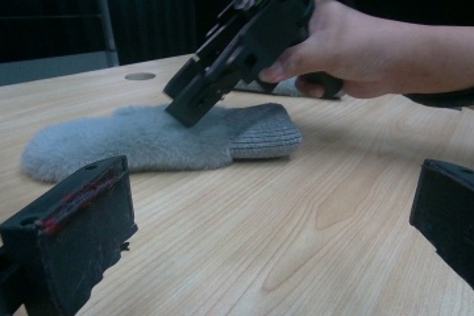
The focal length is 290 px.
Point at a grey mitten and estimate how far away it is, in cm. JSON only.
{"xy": [248, 133], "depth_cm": 24.1}
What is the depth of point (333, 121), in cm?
34.6
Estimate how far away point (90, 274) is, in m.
0.068
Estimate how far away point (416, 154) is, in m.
0.282
